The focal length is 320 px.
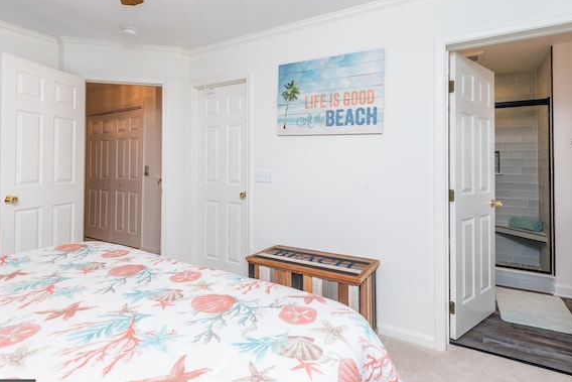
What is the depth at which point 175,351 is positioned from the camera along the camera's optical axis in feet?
2.60

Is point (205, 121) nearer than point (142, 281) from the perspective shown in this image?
No

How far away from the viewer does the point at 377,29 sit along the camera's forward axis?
231 centimetres

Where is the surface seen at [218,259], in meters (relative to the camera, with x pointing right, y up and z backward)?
(-0.69, -0.69, -3.27)

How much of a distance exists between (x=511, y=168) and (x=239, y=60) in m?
3.37

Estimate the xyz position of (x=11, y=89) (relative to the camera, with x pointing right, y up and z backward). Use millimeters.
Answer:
(-2045, 759, -2402)

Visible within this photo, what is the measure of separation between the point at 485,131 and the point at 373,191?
105 cm

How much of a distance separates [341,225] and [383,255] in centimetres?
37

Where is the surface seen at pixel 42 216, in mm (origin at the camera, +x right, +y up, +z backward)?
(-1998, -206, -2660)

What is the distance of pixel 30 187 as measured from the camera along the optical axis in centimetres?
256

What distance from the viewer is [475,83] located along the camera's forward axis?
2393 millimetres

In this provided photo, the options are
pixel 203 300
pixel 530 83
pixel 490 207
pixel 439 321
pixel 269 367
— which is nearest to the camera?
pixel 269 367

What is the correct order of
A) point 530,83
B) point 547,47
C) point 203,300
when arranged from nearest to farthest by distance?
point 203,300 < point 547,47 < point 530,83

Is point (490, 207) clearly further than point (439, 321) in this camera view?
Yes

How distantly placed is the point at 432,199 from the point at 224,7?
6.68 ft

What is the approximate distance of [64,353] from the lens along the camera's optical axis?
2.53ft

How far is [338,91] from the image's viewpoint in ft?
7.97

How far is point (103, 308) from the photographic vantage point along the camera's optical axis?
1.03m

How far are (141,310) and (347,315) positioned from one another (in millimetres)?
648

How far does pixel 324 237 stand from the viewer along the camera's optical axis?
8.40 ft

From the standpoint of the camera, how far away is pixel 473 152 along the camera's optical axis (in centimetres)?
236

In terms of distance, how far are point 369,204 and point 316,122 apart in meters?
0.76

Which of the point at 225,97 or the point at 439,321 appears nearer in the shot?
the point at 439,321
